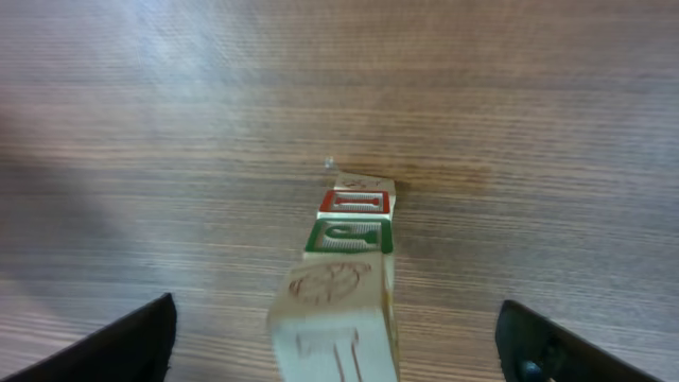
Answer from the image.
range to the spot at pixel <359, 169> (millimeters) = 194
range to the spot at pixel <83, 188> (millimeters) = 218
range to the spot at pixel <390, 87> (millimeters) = 178
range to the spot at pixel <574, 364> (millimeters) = 64
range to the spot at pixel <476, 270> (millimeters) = 205
